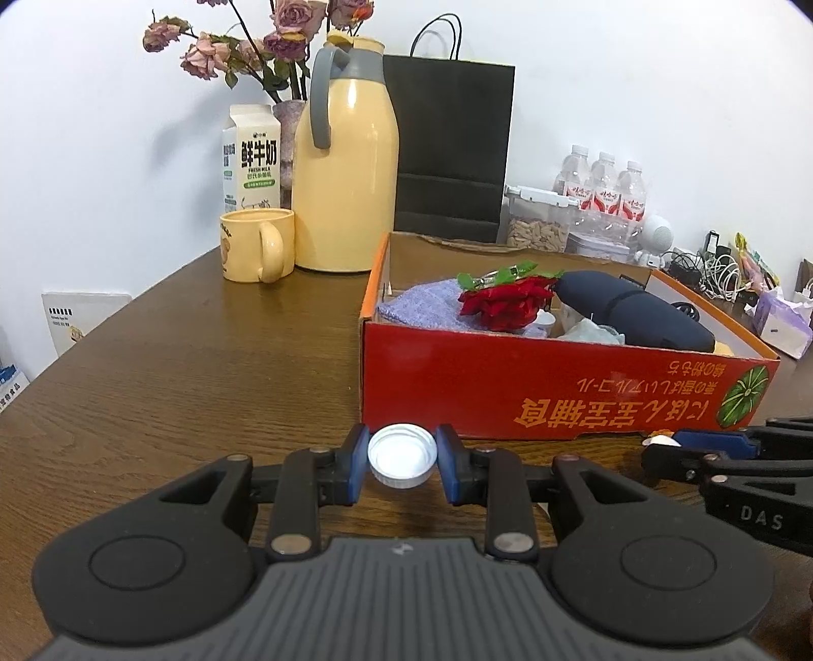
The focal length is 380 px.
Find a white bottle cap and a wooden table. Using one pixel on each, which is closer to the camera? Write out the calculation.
White bottle cap: pixel (403, 455), depth: about 13.1 cm
Wooden table: pixel (178, 366), depth: about 25.7 cm
Depths: 13.1 < 25.7
Closer to the camera: white bottle cap
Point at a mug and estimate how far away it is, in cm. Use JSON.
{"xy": [257, 244], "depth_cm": 39.7}
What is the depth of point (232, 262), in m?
0.413
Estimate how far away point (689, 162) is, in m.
0.588
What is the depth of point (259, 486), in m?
0.090
